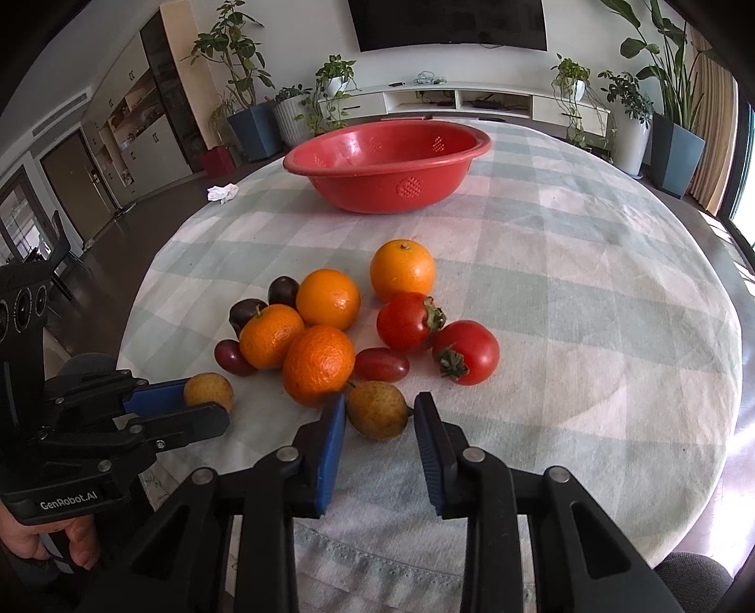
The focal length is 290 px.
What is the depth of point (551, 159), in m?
0.299
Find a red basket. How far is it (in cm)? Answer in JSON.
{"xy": [402, 164], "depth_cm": 17.0}
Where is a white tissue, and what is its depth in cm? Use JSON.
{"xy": [216, 192], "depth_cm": 33.9}
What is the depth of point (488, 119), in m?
1.516
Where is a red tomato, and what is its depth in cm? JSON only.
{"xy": [465, 350], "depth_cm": 12.1}
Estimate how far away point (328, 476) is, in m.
0.079
